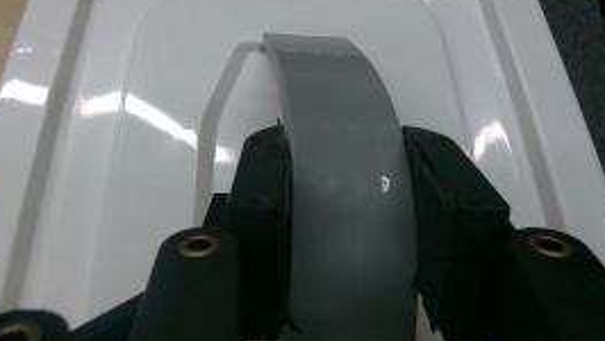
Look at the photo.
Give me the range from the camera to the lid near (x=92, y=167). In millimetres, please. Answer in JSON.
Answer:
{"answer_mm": 150}
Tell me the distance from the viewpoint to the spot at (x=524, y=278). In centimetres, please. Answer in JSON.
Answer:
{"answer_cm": 6.5}
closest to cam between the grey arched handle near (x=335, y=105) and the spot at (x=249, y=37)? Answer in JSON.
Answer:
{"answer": "grey arched handle near (x=335, y=105)"}
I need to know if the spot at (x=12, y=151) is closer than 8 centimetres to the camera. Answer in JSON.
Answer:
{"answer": false}
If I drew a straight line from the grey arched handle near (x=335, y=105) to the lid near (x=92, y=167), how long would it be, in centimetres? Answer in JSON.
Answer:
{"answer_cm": 8.8}
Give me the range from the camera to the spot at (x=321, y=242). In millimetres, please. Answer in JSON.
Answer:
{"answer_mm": 85}
